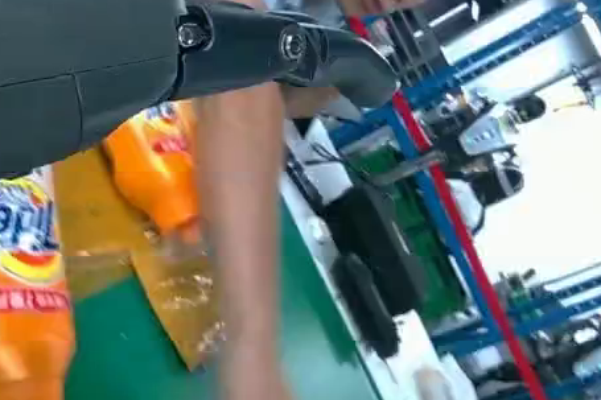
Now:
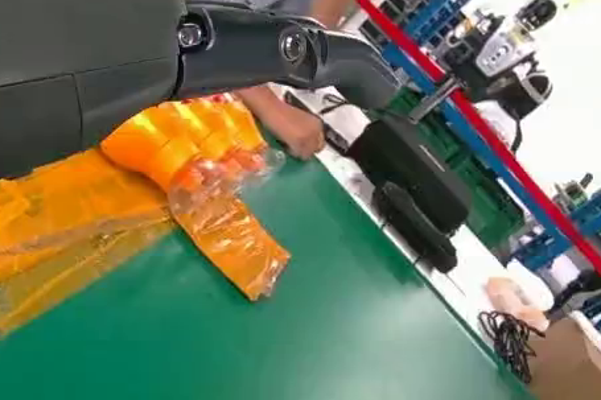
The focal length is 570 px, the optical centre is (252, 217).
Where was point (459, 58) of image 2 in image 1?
[445, 129]
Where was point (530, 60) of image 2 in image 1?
[509, 150]
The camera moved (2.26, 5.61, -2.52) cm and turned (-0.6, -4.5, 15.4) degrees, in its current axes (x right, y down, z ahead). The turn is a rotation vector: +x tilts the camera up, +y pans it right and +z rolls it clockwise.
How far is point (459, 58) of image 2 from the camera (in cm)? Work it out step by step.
Same point in image 1: (445, 129)
Lens distortion: small
With the camera's turn undone = (445, 129) rotated by (0.6, 4.5, -15.4) degrees = (464, 65)
Shift in y = 65 - 58 = 7 px, too small to triangulate
Depth ≈ 360.5 cm
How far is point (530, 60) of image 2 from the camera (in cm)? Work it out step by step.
Same point in image 1: (509, 150)
Lens distortion: small
With the camera's turn undone = (509, 150) rotated by (0.6, 4.5, -15.4) degrees = (536, 67)
Shift in y = 67 - 60 = 7 px, too small to triangulate
Depth ≈ 355.0 cm
